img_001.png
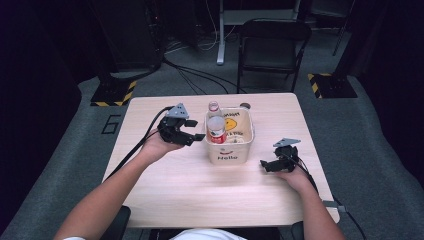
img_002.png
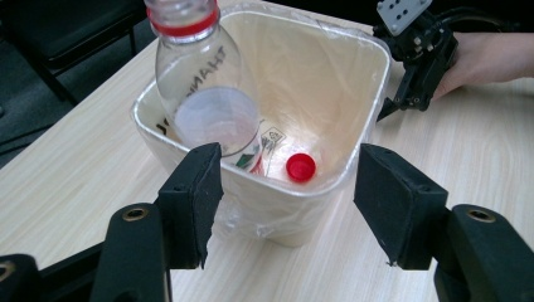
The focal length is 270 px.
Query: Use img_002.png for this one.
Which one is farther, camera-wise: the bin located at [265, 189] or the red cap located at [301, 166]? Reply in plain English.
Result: Probably the red cap.
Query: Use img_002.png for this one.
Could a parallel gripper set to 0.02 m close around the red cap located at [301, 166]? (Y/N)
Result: N
